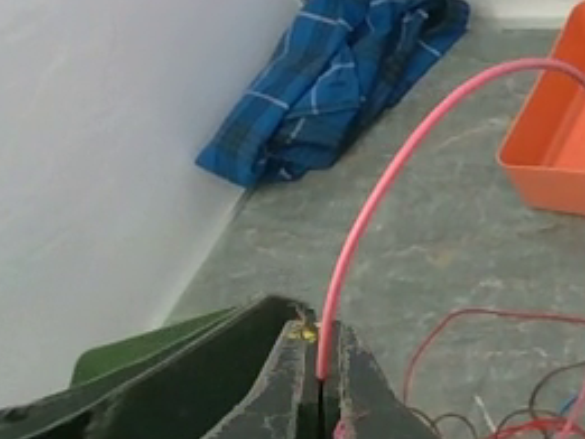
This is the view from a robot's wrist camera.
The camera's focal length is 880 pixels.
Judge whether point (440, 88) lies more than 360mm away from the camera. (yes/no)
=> Yes
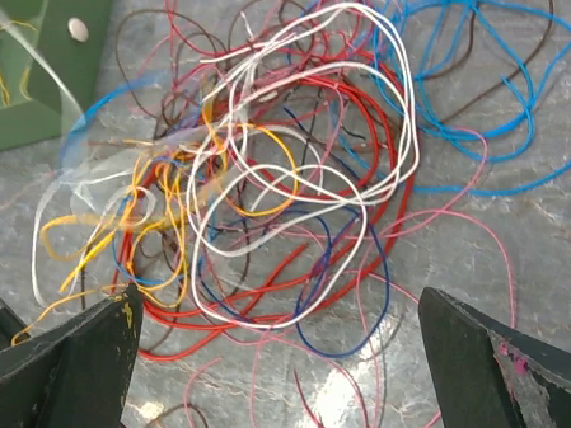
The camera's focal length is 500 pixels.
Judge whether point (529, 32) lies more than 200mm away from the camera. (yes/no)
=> Yes
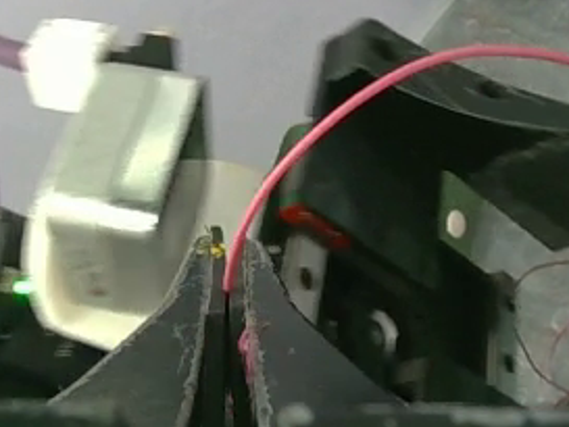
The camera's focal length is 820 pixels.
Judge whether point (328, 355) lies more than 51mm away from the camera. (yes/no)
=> Yes
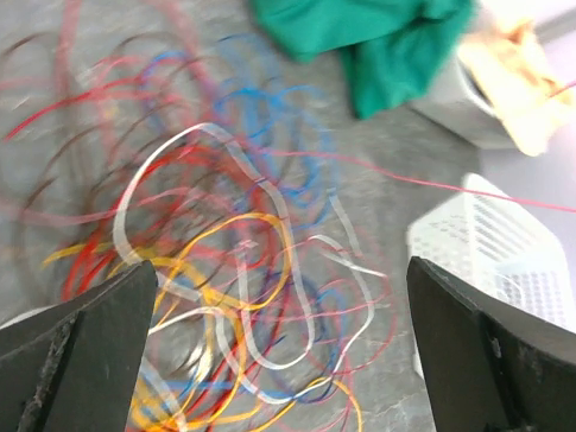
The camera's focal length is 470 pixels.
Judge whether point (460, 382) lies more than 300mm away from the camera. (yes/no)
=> No
